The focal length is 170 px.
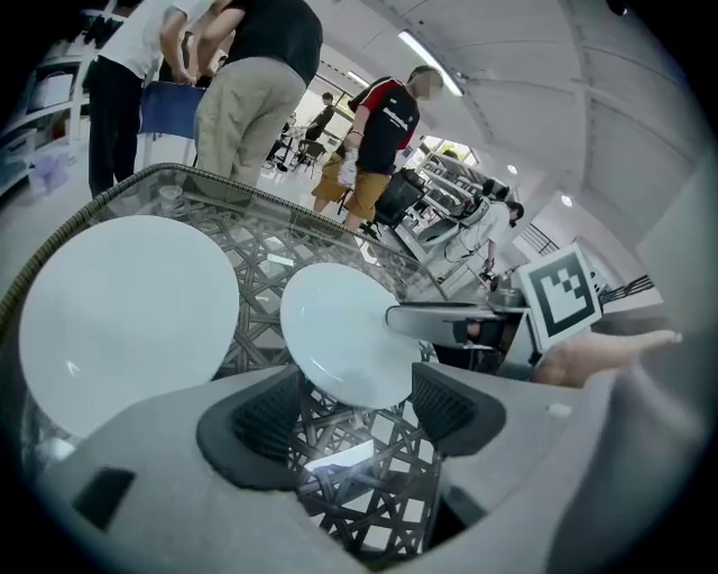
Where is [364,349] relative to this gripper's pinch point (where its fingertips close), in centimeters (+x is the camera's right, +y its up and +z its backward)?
(-0.2, -1.0, -4.2)

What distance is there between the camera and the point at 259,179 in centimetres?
174.9

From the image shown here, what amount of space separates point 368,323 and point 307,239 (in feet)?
0.508

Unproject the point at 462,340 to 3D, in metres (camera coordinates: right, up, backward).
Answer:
(0.090, -0.051, -0.128)

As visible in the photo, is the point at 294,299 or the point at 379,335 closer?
the point at 294,299

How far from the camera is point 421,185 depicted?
198.0cm

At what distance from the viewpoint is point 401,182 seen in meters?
1.980

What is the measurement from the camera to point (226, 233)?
160mm

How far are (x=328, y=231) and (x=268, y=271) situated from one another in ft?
0.503

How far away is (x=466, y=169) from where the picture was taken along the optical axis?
7.487 feet

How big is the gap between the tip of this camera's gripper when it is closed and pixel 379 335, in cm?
6.4

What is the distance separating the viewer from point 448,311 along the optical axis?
0.137m

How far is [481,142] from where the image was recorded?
93.47 inches

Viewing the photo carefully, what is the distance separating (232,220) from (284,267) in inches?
3.80

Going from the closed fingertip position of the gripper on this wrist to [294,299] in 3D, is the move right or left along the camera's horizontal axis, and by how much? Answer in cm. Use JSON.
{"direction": "left", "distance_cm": 6.1}

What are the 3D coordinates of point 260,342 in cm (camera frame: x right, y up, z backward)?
(-7.4, -4.7, -11.5)

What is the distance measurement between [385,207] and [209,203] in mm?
2133

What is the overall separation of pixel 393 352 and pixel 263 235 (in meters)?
0.207

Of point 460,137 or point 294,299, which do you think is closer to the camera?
point 294,299

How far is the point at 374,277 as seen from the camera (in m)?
0.281

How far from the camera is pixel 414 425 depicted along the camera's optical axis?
0.131 metres

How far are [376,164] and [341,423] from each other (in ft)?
4.407

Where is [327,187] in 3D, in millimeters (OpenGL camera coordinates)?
(-241, 738, -1218)

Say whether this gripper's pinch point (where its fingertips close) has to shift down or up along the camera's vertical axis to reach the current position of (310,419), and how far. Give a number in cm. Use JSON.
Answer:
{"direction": "down", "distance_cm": 4.5}

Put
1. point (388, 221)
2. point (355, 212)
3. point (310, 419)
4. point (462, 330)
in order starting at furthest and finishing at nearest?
point (388, 221) > point (355, 212) > point (462, 330) > point (310, 419)

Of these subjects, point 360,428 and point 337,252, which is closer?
point 360,428

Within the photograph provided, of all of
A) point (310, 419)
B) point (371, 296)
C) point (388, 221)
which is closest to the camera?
point (310, 419)
